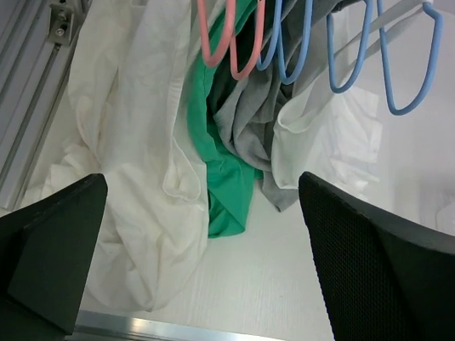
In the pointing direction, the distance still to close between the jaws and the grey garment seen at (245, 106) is 18.8 cm.
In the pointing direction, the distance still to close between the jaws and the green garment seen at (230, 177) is 16.1 cm.
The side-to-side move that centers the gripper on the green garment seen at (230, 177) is 4.0 cm to the right.
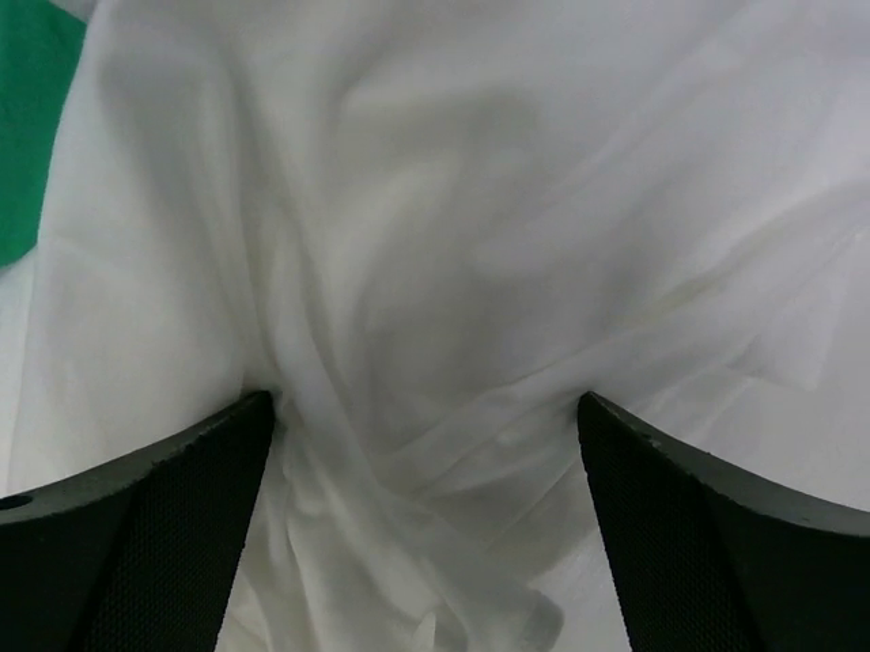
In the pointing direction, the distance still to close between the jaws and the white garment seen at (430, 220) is 2.3 cm.
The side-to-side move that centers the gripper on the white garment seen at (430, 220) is 0.3 cm to the right.
